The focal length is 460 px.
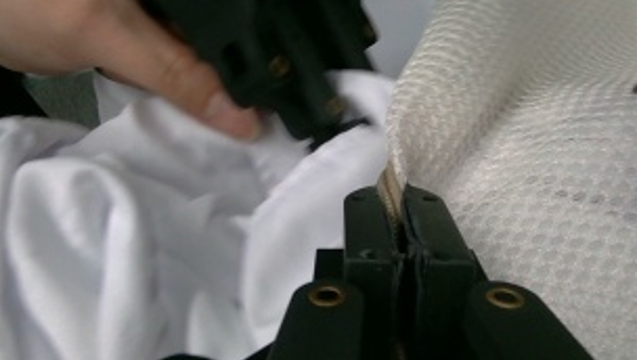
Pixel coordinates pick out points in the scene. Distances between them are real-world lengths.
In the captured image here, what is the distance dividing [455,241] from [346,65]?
3.86 inches

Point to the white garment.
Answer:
(89, 241)

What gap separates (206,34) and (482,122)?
100mm

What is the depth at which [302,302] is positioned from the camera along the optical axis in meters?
0.07

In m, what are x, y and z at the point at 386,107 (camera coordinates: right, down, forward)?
(0.022, -0.023, 0.147)

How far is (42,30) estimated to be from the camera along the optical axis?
152mm

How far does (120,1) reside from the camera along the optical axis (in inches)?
5.95

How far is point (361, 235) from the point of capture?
8.4 centimetres

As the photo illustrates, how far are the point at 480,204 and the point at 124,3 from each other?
13.7 cm

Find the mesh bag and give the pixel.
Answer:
(579,147)

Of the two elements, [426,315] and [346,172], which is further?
[346,172]

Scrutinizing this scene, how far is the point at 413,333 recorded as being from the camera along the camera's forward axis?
7.7cm

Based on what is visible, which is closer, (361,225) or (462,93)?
(361,225)

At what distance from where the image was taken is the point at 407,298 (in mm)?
81

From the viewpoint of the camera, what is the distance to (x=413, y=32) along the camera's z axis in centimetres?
26.7

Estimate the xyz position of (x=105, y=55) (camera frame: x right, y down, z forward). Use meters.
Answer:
(-0.069, -0.040, 0.152)

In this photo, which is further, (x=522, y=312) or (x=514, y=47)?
(x=514, y=47)

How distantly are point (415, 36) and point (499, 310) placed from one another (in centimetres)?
22.8

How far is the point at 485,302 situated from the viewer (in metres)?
0.07
